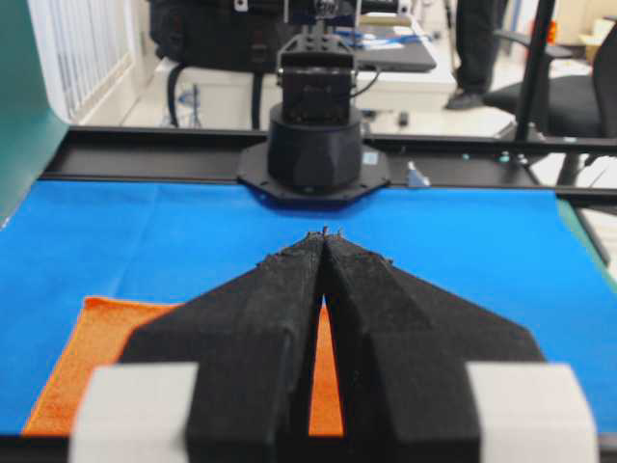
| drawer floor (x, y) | Drawer floor not visible |
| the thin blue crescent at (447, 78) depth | Not in the image |
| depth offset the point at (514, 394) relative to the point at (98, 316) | -20.8 inches |
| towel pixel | (92, 346) |
